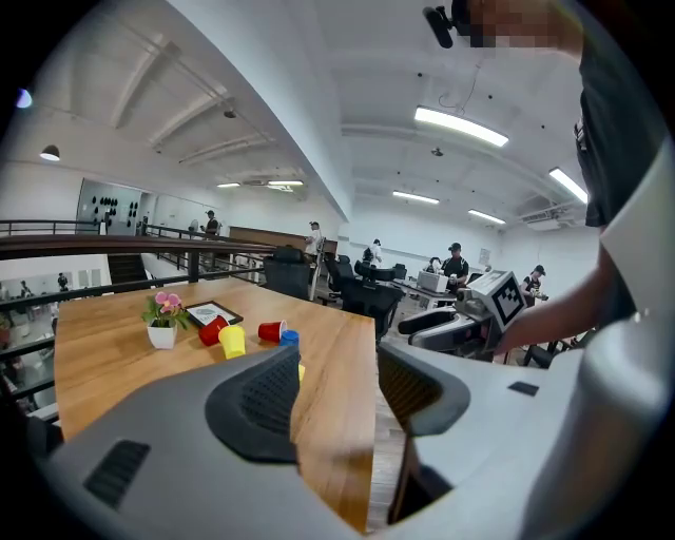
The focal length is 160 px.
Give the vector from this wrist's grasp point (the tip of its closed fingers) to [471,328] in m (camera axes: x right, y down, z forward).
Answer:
(0.178, 0.029, 0.063)

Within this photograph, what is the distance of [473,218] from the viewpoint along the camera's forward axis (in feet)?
14.329

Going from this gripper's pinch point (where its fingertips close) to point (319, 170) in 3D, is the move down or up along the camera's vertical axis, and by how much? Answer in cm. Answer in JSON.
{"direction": "up", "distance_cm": 148.1}

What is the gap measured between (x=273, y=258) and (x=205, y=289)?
88.5 centimetres

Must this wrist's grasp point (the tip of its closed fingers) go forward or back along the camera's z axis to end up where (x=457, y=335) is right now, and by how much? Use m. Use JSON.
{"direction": "forward", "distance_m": 0.067}

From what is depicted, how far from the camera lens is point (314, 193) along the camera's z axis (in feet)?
16.236

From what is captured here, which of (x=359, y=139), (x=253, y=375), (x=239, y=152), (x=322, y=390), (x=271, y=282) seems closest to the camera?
(x=253, y=375)

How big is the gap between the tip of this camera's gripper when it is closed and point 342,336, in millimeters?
520

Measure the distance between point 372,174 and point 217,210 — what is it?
5597mm

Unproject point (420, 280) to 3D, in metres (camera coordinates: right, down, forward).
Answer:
(1.392, 0.183, 2.479)

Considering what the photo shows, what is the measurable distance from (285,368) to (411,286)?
8.857 feet

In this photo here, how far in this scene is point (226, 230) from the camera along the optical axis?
204.24 inches

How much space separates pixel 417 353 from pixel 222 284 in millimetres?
1062

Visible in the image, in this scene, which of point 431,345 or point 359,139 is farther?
point 359,139

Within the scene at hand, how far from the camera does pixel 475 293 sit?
8.13 inches

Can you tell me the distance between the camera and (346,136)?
102.44 inches

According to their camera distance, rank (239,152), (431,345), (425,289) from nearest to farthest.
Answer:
(431,345) < (425,289) < (239,152)

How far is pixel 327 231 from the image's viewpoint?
199.87 inches

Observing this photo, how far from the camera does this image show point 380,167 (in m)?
3.517

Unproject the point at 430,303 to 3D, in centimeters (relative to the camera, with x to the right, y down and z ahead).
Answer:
(131.9, 48.1, 202.4)

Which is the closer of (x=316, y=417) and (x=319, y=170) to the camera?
(x=316, y=417)

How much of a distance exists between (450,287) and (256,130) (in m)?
4.845

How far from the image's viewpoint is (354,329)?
0.668 metres

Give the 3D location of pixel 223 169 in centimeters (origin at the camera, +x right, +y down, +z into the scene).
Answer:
(-375.2, -330.2, 408.7)

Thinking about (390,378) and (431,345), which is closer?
(390,378)

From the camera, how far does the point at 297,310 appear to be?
2.467 ft

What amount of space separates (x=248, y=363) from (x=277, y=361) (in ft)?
0.050
